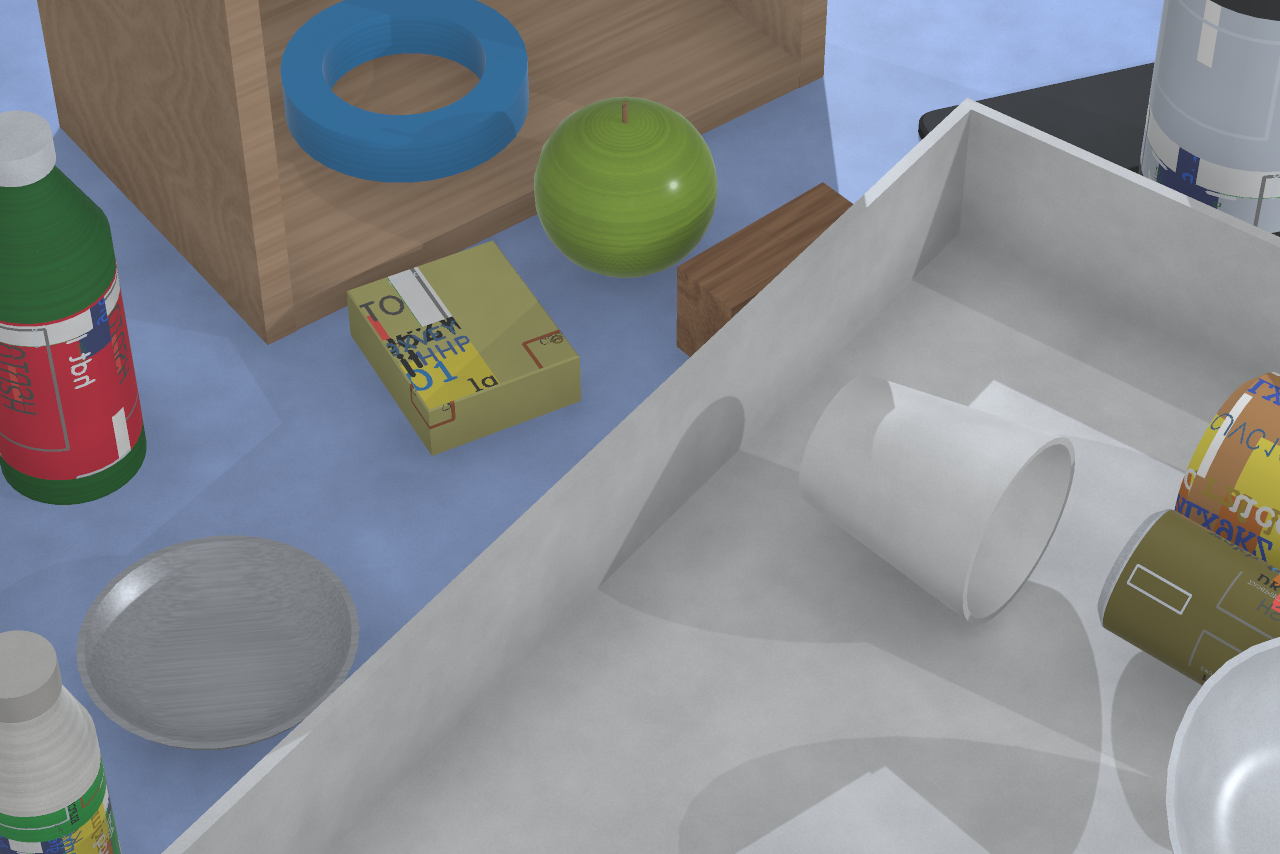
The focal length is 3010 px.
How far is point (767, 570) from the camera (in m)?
1.219
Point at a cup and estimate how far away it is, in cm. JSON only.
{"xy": [939, 490], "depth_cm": 115.4}
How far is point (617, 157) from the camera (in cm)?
129.6
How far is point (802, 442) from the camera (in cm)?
127.0
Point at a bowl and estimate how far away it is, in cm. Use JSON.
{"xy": [217, 642], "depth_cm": 119.1}
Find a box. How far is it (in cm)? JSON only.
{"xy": [464, 347], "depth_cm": 127.6}
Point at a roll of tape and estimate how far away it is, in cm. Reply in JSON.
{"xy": [411, 135], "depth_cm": 135.8}
